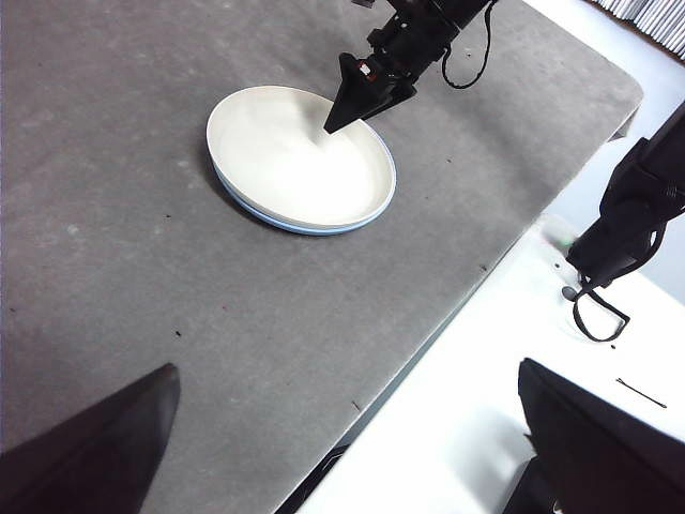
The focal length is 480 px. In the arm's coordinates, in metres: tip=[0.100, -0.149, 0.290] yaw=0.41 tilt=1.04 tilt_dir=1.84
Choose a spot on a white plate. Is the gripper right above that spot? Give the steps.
White plate: at (307, 177)
Spot straight below the gripper: below the image
Gap right in the image: about 0.009 m
Gap up in the image: about 0.340 m
Image right, in the arm's axes = (cos(yaw), sin(yaw)) = (cos(0.41), sin(0.41)) = (0.917, 0.399)
Image up, in the arm's axes = (-sin(yaw), cos(yaw)) = (-0.399, 0.917)
Move = gap right * image right + gap up * image up = 0.009 * (0.917, 0.399) + 0.340 * (-0.399, 0.917) = (-0.127, 0.315) m
New position = tip + move = (0.100, -0.149) + (-0.127, 0.315) = (-0.027, 0.166) m
Distance to move = sqrt((-0.127)^2 + 0.315^2) = 0.340 m
Lined up (within 0.02 m)? 0.340 >= 0.02, so no
